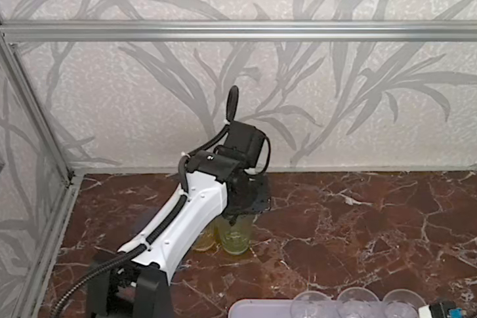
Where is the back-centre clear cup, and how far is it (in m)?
(358, 308), 0.937 m
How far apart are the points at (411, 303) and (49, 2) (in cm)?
91.3
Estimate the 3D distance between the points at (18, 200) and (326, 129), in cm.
73.3
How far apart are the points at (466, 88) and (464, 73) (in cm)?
4.4
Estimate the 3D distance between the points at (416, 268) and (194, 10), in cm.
71.1
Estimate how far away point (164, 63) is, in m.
1.046
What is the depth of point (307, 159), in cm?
126.2
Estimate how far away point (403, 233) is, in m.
1.123
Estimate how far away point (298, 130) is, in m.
1.192
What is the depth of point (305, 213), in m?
1.158
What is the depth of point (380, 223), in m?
1.140
